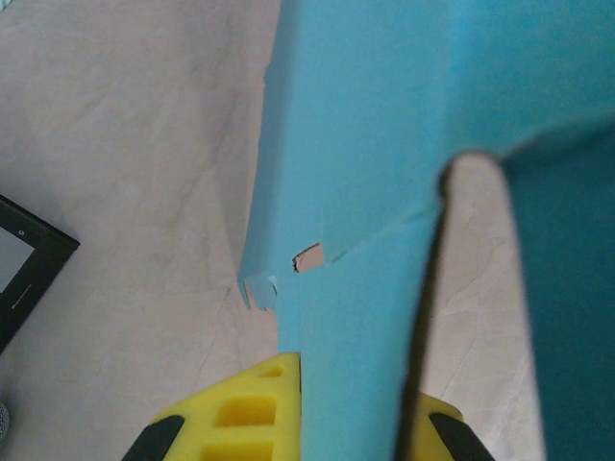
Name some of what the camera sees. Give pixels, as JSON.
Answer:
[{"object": "blue card", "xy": [366, 143]}]

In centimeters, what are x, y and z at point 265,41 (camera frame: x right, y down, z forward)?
(-3.8, -20.0, 39.5)

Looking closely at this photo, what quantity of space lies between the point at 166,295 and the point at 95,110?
0.213m

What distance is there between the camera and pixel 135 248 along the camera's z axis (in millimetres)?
339

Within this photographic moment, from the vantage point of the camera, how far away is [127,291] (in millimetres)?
328

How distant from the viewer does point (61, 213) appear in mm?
355

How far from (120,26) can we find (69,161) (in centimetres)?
16.8

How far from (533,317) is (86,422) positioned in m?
0.365

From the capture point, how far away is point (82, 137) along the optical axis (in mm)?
378

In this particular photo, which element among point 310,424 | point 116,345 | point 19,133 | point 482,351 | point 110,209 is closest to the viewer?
point 310,424

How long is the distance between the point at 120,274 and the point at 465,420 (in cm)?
30.6

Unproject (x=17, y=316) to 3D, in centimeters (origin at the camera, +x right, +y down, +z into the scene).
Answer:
(-24.1, 7.2, 31.6)

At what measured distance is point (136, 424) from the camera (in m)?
0.296

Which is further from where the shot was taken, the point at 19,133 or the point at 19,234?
the point at 19,133

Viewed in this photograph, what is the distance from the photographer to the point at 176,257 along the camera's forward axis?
333 millimetres

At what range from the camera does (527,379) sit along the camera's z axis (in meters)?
0.284

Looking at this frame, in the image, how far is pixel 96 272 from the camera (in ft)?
1.099

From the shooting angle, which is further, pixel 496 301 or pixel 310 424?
pixel 496 301
